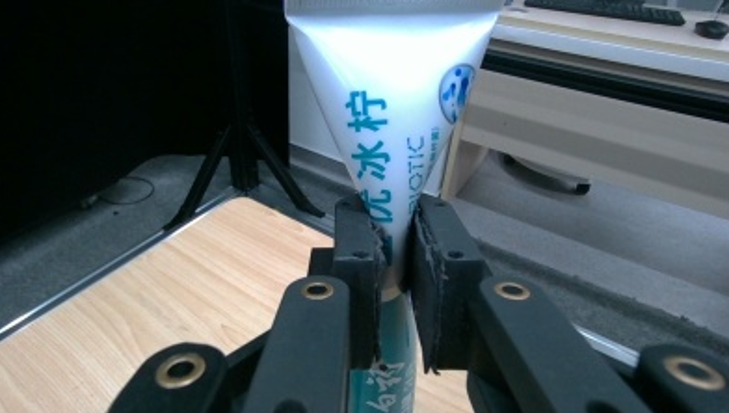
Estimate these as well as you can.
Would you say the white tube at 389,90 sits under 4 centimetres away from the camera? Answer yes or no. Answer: no
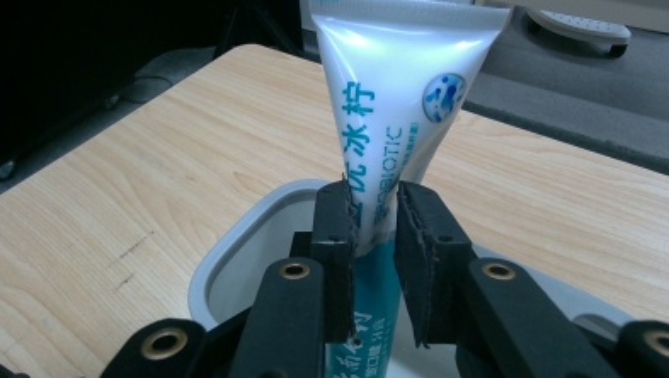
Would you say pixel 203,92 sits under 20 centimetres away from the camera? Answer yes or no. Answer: no
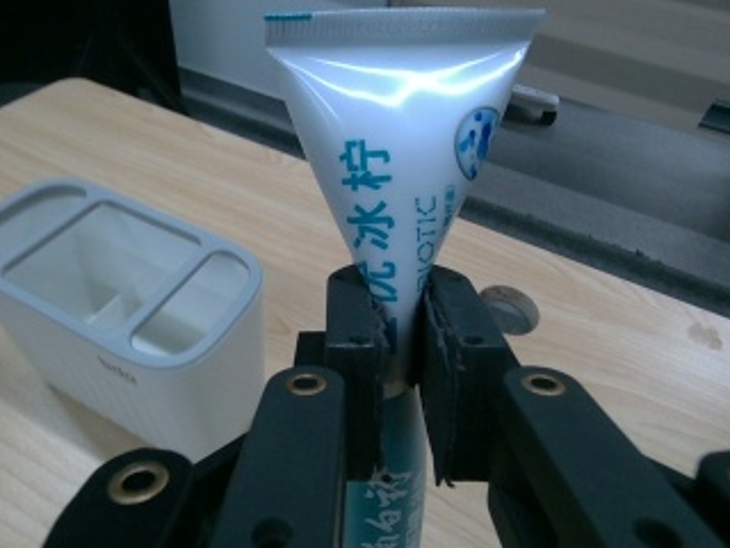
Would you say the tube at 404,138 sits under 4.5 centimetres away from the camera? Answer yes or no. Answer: no
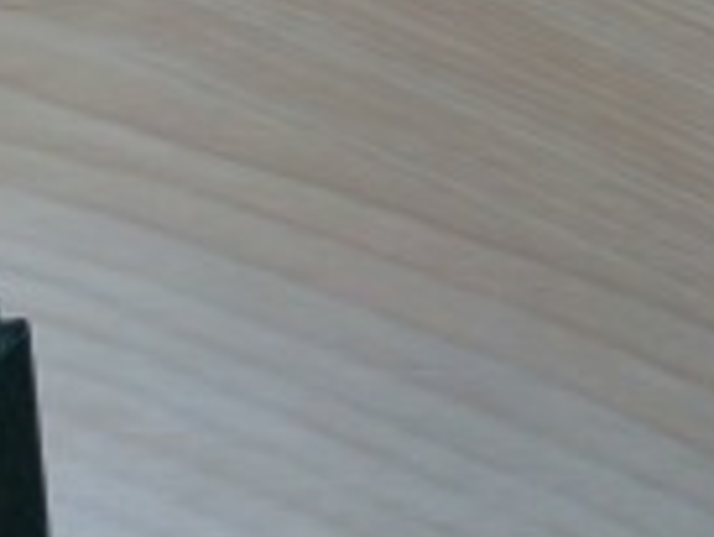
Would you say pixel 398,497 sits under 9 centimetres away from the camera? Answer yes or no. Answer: no
